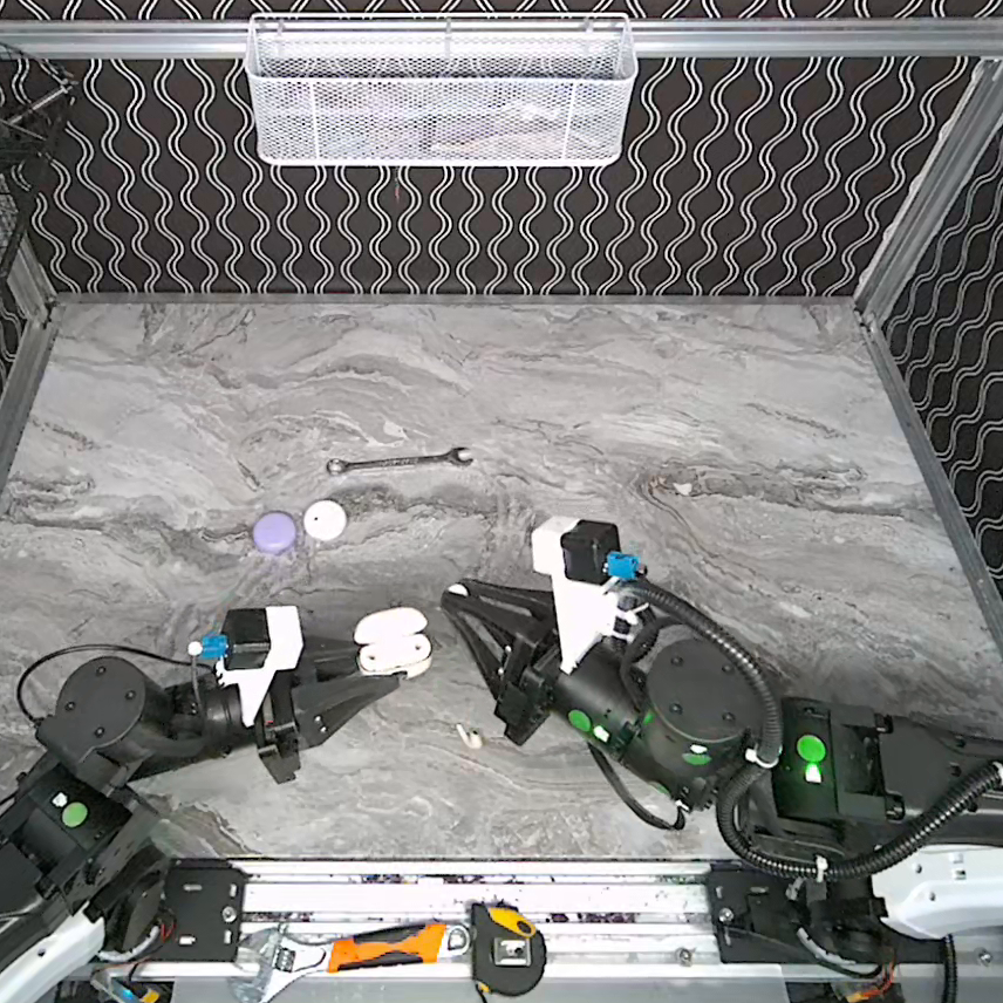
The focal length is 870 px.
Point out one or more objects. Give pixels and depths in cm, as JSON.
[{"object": "silver combination wrench", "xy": [458, 456], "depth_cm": 106.2}, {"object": "black yellow tape measure", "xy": [502, 940], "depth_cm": 71.9}]
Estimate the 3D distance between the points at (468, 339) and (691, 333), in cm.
30.8
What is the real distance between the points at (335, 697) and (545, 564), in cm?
18.6
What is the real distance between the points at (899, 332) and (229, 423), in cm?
93.0
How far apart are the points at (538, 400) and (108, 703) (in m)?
0.699
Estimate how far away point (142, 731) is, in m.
0.541
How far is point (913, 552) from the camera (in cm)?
98.8
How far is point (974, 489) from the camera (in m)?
1.046
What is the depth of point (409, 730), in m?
0.864
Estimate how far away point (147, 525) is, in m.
1.010
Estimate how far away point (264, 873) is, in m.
0.796
